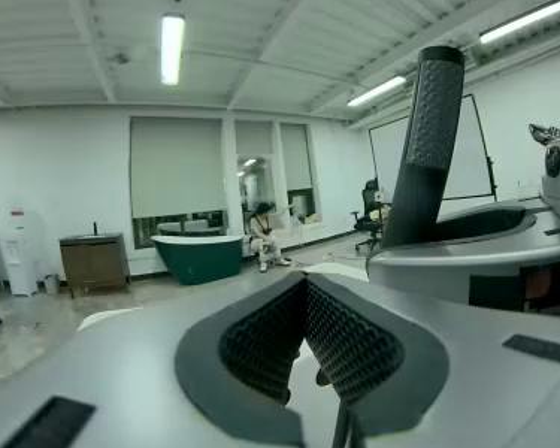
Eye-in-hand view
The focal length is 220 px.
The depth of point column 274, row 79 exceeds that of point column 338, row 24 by one hundred twenty centimetres.
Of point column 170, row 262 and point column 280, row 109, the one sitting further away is point column 280, row 109.
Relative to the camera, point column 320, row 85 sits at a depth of three hundred twenty-seven centimetres.
